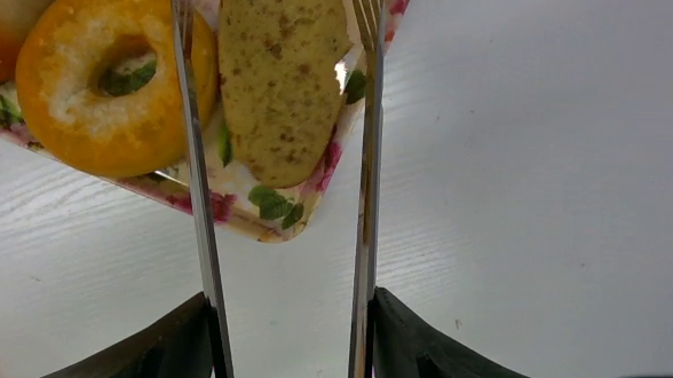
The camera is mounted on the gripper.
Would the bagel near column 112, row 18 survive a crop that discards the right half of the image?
yes

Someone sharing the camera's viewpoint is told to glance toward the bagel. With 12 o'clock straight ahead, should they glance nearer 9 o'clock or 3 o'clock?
9 o'clock

